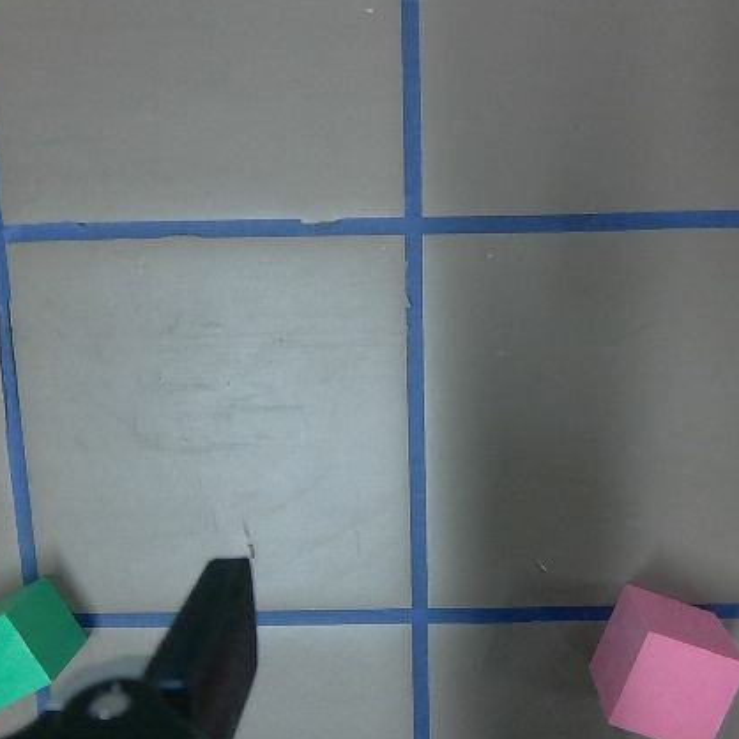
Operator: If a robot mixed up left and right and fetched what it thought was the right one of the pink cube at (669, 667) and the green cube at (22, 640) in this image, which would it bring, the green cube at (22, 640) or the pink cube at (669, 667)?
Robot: the green cube
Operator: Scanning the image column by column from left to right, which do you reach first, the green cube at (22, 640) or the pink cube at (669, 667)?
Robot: the green cube
